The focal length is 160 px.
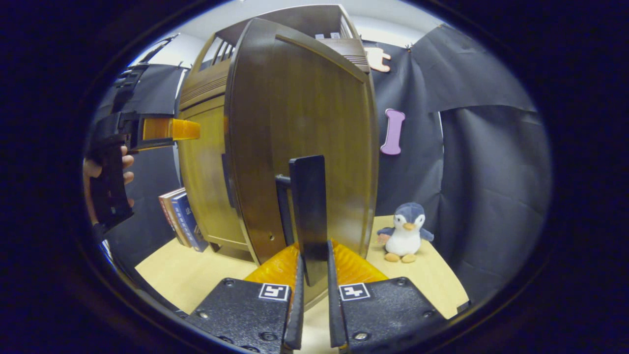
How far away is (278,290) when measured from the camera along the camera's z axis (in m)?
0.065

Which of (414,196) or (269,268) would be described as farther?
(414,196)

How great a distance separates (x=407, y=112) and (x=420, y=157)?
321 mm

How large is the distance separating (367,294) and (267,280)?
0.062m

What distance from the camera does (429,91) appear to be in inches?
25.04

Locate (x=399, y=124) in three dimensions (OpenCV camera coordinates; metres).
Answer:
(0.492, -0.375, 0.779)

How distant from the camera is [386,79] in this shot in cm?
70.3

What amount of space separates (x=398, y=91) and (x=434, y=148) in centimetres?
47.4

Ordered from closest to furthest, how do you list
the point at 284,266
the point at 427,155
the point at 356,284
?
the point at 356,284, the point at 284,266, the point at 427,155

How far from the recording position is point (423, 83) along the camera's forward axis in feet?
2.195

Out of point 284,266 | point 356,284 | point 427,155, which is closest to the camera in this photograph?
point 356,284

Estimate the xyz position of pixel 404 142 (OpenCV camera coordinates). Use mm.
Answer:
(528, -259, 802)

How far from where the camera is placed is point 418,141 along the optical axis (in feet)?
2.604

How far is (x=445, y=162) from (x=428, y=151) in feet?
0.499

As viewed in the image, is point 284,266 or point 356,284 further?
point 284,266

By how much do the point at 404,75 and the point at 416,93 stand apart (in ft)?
0.532

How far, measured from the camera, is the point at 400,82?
2.300 ft

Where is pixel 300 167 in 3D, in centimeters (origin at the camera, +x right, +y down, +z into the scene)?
(-1.0, -0.9, 10.0)

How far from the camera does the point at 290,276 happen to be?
8.6cm

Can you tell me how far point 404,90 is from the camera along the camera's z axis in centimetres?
71.5

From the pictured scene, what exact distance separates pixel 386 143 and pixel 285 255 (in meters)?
0.878

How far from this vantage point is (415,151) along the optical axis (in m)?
0.806
